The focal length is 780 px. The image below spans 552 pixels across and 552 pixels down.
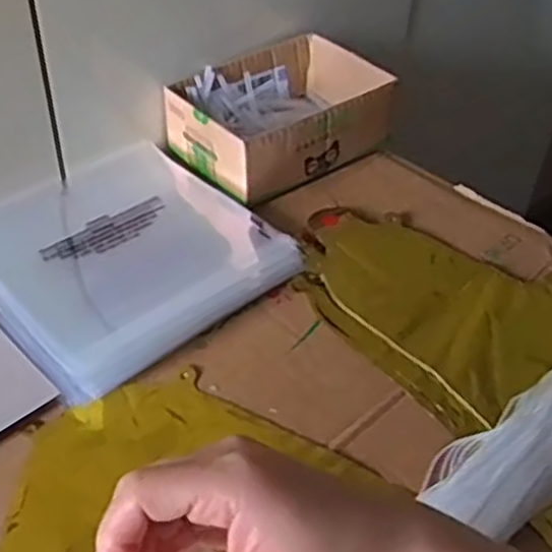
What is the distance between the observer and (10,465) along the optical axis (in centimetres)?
49.4

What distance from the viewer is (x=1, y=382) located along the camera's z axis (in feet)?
1.749

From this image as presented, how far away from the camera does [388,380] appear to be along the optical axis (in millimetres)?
554

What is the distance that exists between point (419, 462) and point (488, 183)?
1.013 meters

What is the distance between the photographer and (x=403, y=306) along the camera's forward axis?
0.609 meters

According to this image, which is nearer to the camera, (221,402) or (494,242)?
(221,402)

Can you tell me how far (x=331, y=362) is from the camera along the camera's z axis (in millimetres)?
568

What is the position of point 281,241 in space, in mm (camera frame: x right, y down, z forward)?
(4, -29, 634)

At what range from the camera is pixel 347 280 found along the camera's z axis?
626 millimetres

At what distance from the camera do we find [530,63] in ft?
4.442

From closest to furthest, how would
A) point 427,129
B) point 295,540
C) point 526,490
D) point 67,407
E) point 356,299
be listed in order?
point 295,540
point 526,490
point 67,407
point 356,299
point 427,129

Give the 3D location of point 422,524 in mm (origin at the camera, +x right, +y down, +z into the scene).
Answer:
(56, 95, 303)

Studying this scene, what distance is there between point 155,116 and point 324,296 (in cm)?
26.3

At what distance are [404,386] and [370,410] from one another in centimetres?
3.4

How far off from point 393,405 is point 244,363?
10.9 centimetres

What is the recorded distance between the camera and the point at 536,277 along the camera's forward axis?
2.134ft

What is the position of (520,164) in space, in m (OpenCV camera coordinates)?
(0.447, -0.205, 1.426)

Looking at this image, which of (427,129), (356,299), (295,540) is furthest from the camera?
(427,129)

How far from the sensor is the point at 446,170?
1429mm

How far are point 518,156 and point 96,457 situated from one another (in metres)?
1.130

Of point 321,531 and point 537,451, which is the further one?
point 537,451

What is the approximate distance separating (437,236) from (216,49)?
12.51 inches

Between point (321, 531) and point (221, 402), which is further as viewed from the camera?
point (221, 402)
